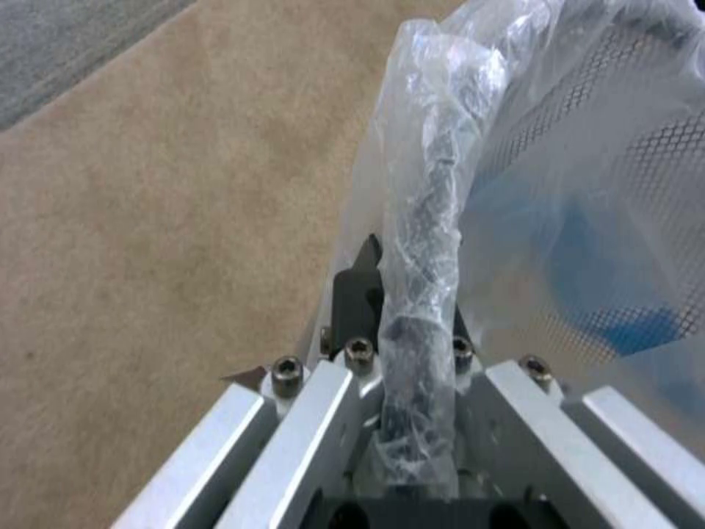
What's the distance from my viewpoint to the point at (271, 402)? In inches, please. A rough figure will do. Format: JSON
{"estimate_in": 3}
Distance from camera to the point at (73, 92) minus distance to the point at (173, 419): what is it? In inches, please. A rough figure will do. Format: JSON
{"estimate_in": 4}
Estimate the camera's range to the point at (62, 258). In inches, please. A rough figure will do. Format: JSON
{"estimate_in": 16}
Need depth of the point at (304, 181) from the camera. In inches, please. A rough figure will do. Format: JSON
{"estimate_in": 22}
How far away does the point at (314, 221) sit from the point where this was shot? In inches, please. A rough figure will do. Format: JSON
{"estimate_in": 21}
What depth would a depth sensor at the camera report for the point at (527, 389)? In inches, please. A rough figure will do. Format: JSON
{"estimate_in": 3}
